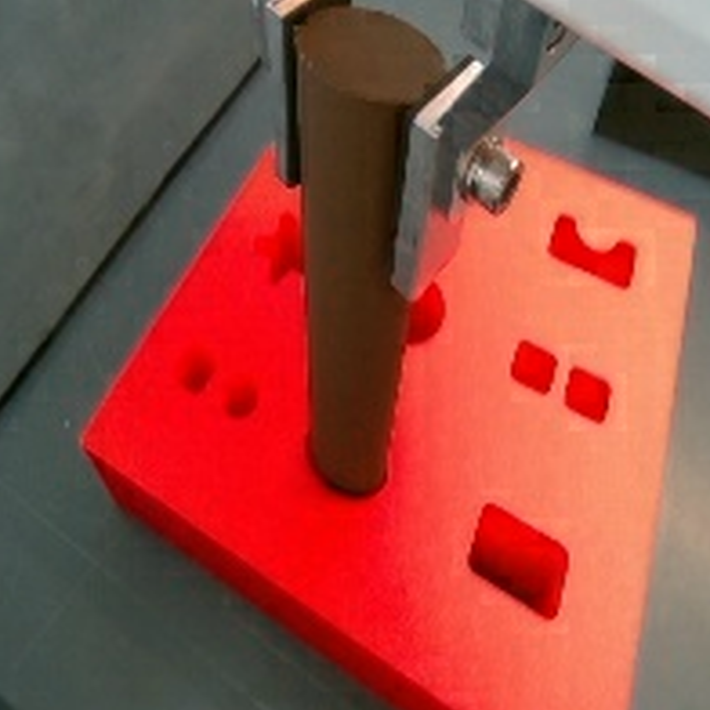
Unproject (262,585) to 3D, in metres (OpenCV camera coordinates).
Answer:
(-0.038, 0.070, 0.231)

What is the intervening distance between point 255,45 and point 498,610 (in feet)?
1.16

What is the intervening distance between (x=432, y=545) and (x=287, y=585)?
57mm

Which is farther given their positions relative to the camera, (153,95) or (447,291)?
(153,95)

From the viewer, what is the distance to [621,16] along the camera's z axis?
0.213 ft

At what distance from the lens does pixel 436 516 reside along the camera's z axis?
232mm

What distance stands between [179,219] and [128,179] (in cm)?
3.6

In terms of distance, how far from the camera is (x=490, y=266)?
288mm

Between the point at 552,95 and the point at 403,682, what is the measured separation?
34.4 centimetres

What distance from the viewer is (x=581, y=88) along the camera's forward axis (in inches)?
16.97

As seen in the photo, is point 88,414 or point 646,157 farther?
point 646,157

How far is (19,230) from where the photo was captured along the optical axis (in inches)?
12.07

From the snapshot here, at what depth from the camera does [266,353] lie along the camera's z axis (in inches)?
10.39

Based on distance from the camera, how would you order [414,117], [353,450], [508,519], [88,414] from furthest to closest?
[88,414], [508,519], [353,450], [414,117]

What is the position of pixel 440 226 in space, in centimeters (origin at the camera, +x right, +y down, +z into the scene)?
(1.8, -2.1, 12.4)

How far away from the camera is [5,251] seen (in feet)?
0.99

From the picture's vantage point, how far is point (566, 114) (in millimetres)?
417

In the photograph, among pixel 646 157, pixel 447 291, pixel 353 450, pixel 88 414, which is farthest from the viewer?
pixel 646 157

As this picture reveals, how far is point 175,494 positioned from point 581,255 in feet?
0.72

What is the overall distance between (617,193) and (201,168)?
0.860ft

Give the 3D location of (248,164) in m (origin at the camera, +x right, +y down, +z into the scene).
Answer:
(-0.074, -0.099, 0.386)

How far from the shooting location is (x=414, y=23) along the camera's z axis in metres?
0.47

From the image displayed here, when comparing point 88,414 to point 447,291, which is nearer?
point 447,291
